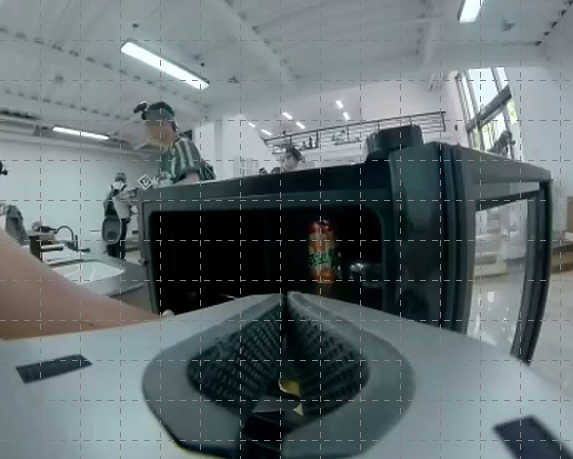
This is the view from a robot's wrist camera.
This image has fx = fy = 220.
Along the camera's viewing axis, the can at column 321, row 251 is 39 cm out.
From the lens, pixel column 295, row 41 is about 206 cm away.
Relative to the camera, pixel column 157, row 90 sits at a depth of 276 cm.
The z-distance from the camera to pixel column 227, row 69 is 255 cm.
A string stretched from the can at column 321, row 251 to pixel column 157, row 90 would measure 388 cm.
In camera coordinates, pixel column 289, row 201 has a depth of 21 cm.
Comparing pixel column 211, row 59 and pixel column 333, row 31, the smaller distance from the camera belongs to pixel column 333, row 31.
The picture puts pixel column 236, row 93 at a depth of 326 cm.
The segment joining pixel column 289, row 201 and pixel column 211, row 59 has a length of 313 cm.
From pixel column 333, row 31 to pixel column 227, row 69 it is 157 cm.
